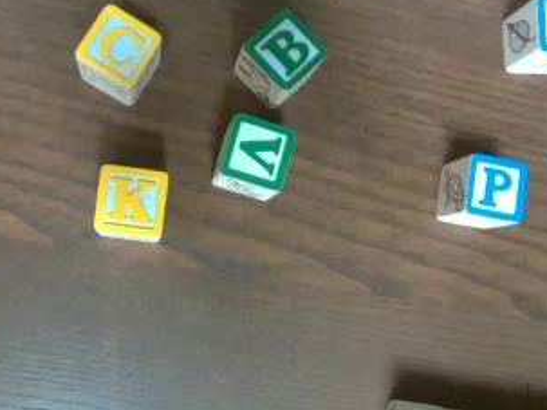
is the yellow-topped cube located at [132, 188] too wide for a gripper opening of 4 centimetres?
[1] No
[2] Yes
1
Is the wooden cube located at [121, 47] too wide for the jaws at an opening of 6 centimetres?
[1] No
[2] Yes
1
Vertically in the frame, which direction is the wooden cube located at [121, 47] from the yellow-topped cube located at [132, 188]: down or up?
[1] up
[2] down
1
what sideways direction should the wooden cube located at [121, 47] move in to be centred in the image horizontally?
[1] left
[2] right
2
